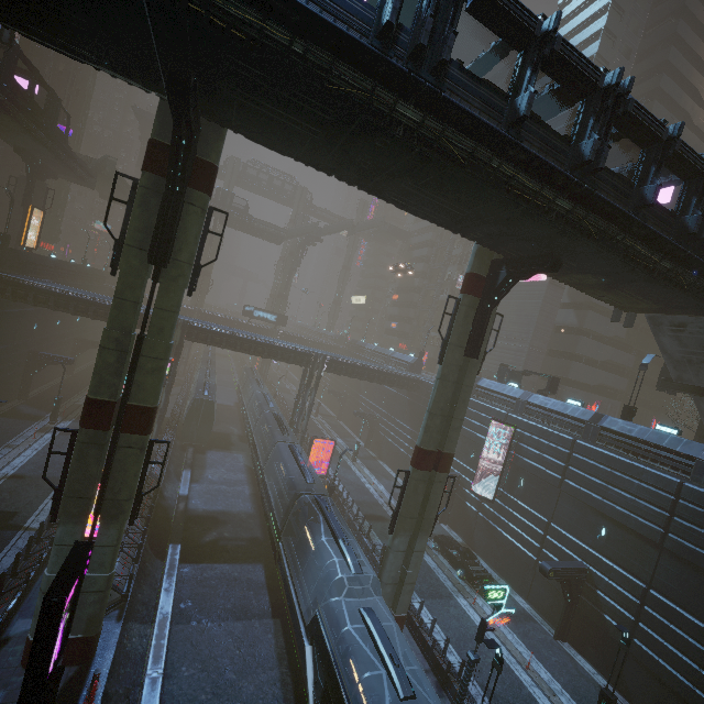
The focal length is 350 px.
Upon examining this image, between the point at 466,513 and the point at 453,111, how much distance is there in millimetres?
31030

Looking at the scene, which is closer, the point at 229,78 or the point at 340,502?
the point at 229,78

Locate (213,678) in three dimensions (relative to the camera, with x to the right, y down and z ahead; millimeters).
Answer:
(-5944, 14043, 15156)

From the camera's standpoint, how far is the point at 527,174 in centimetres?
1062

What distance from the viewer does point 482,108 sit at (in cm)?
966

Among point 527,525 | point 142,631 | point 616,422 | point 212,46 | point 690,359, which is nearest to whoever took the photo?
point 212,46

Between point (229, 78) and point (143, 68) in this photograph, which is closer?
point (229, 78)

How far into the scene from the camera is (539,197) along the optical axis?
11.2 m

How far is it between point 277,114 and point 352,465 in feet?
122

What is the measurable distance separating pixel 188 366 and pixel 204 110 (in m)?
66.1

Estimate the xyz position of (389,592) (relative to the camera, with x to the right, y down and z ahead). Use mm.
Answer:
(1946, 12323, 18047)

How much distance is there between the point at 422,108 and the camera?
921 cm

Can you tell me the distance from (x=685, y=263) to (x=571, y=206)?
6661 mm

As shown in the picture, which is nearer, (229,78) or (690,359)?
(229,78)

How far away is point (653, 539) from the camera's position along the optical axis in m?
19.0

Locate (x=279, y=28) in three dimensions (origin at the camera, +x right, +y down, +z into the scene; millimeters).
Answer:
(-1571, -7064, 7676)

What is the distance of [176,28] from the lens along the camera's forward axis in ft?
25.5

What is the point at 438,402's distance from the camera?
1745 cm

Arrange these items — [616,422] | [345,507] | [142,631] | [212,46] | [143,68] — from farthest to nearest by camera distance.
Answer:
[345,507] → [616,422] → [142,631] → [143,68] → [212,46]

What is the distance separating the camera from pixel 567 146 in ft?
35.8

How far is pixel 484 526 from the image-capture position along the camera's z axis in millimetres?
29078

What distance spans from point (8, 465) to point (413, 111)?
32.1 m

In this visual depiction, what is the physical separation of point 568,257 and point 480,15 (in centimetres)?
919
